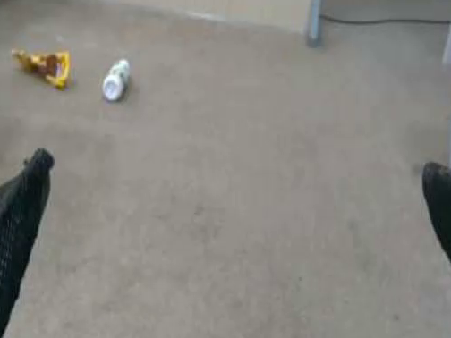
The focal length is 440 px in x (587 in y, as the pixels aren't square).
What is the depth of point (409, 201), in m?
0.828
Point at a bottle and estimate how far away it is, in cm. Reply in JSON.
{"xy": [116, 80], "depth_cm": 104.1}
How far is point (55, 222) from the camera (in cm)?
70.4
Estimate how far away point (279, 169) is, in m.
0.879
